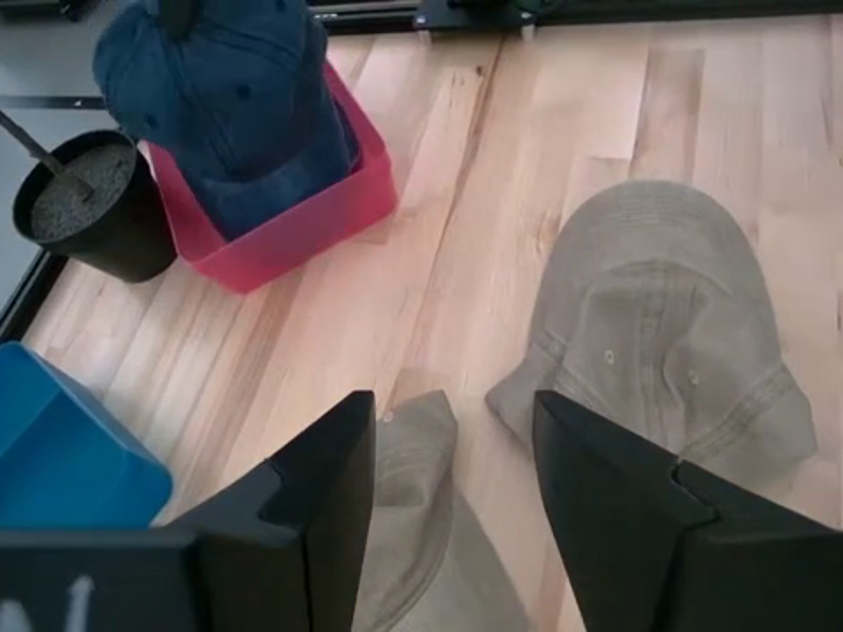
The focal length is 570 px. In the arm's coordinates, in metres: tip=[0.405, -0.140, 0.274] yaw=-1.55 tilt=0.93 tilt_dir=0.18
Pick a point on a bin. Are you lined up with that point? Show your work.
Bin: at (285, 244)
Where the gripper would land if lowered straight down: (520, 595)
Offset right in the image ~ -0.161 m
Offset up in the image ~ 0.263 m
Image right, in the arm's axes = (cos(yaw), sin(yaw)) = (cos(-1.55), sin(-1.55)) = (0.021, -1.000)
Image up, in the arm's axes = (-sin(yaw), cos(yaw)) = (1.000, 0.021)
Move = offset right * image right + offset up * image up = -0.161 * (0.021, -1.000) + 0.263 * (1.000, 0.021) = (0.260, 0.167) m
Goal = tip + move = (0.405, -0.140) + (0.260, 0.167) = (0.665, 0.027) m
Distance to move = sqrt(0.260**2 + 0.167**2) = 0.309 m
Lined up (within 0.02 m)? 0.309 >= 0.02, so no
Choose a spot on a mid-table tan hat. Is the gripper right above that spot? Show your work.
Mid-table tan hat: at (415, 501)
Where the gripper would land if lowered straight down: (520, 595)
Offset right in the image ~ -0.051 m
Offset up in the image ~ 0.043 m
Image right, in the arm's axes = (cos(yaw), sin(yaw)) = (cos(-1.55), sin(-1.55)) = (0.021, -1.000)
Image up, in the arm's axes = (-sin(yaw), cos(yaw)) = (1.000, 0.021)
Move = offset right * image right + offset up * image up = -0.051 * (0.021, -1.000) + 0.043 * (1.000, 0.021) = (0.042, 0.052) m
Goal = tip + move = (0.405, -0.140) + (0.042, 0.052) = (0.447, -0.088) m
Distance to move = sqrt(0.042**2 + 0.052**2) = 0.067 m
Lined up (within 0.02 m)? 0.067 >= 0.02, so no
